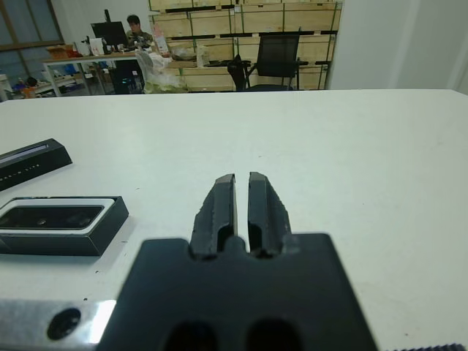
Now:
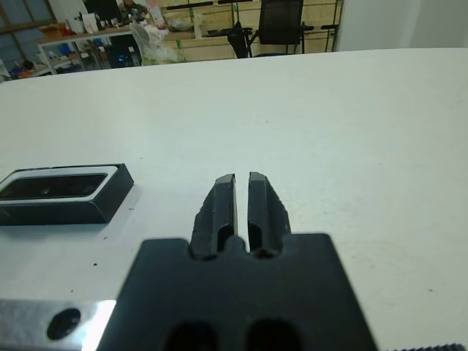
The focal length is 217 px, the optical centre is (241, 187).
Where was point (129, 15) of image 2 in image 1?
[135, 42]
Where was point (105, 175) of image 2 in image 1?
[102, 207]
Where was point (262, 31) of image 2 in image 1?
[260, 63]
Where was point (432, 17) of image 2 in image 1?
[419, 56]
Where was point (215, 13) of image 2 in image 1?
[216, 45]
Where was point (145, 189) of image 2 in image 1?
[139, 221]
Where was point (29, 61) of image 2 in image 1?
[33, 78]
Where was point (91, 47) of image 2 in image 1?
[96, 68]
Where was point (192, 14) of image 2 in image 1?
[195, 45]
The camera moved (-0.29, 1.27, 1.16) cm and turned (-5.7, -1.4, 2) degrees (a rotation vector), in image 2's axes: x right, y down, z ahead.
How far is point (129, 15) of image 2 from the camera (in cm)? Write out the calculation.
In image 1: (135, 42)
Lens distortion: small
Corrected for the turn = (135, 42) rotated by (5.7, 1.4, -2) degrees = (128, 15)
Parallax in x = 128 − 129 = -1 px, too small to triangulate
Depth by eye ≈ 298.5 cm
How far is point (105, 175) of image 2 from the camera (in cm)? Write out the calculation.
In image 1: (102, 207)
Lens distortion: small
Corrected for the turn = (102, 207) rotated by (5.7, 1.4, -2) degrees = (110, 190)
Parallax in y = 190 − 175 = 15 px
Pixels from centre = 190 − 187 = 3 px
Depth = (focal length × move down − pixels from centre × move ahead) / parallax = (217 × 1.27 − 3 × 1.16) / 15 = (275.59 − 3.48) / 15 = 272.11 / 15 = 18.1 cm
